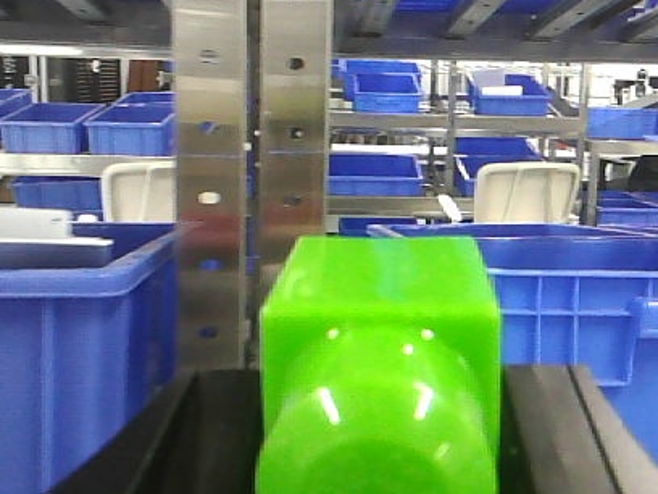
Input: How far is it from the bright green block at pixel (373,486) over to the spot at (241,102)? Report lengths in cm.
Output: 46.6
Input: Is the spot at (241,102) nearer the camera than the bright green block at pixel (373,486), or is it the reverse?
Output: bright green block at pixel (373,486)
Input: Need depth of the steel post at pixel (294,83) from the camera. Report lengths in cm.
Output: 58.2
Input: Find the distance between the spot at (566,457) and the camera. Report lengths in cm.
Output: 8.9
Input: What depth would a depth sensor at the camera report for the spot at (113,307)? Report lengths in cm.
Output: 47.3
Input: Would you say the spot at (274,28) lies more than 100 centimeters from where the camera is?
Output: No.
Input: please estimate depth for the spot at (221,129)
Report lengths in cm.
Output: 53.4
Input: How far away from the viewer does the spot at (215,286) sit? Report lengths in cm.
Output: 58.5
